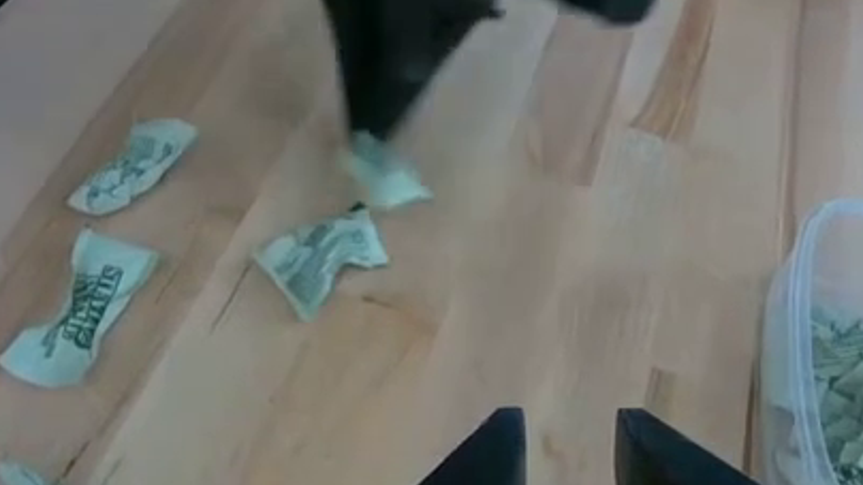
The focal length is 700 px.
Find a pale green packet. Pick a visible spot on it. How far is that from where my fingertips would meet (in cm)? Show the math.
Where the fingertips would meet: at (586, 445), depth ≈ 10.9 cm
Pale green packet: at (45, 360), depth ≈ 23.1 cm
Forward = object depth - fingertip depth = 23.1 - 10.9 = 12.2 cm
Right of the fingertips ≈ -16.9 cm
Down from the fingertips ≈ -0.7 cm
Distance = sqrt(forward^2 + right^2 + down^2) = sqrt(12.2^2 + (-16.9)^2 + (-0.7)^2) = 20.9 cm
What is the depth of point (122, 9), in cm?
31.2
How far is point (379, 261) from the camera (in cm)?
27.9
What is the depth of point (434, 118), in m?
0.323
